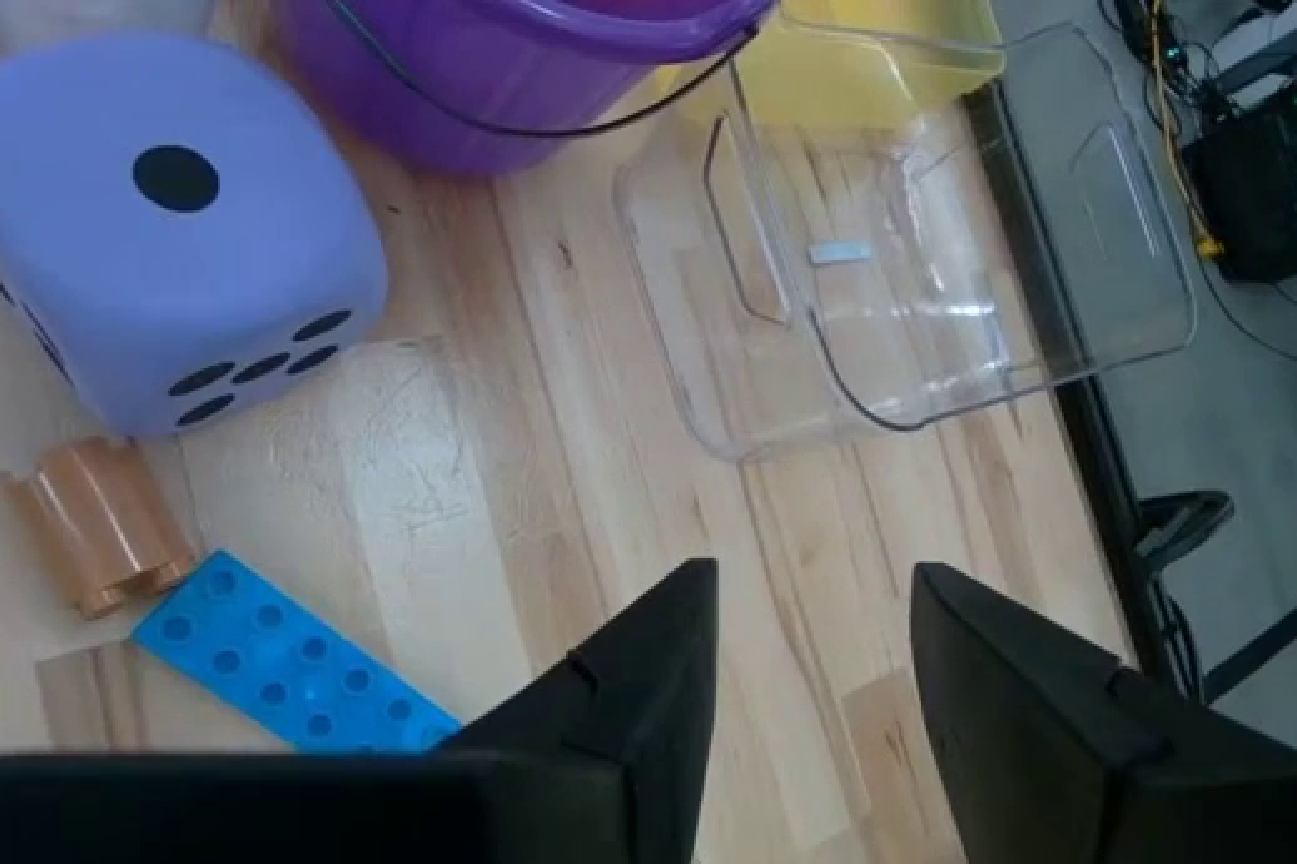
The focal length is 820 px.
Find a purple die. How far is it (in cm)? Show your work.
Pixel: (156, 226)
Edge pixels: (16, 303), (305, 110)
Size in the image = sqrt((305 - 16)^2 + (303 - 110)^2) = 348 px
Actual size ≈ 8.1 cm
Depth = focal length * actual size / size in the image = 820 * 8.1 / 348 = 19.1 cm
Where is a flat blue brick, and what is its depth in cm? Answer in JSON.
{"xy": [291, 657], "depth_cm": 24.5}
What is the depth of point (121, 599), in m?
0.216
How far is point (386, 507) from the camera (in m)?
0.280
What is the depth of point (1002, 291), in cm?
49.7
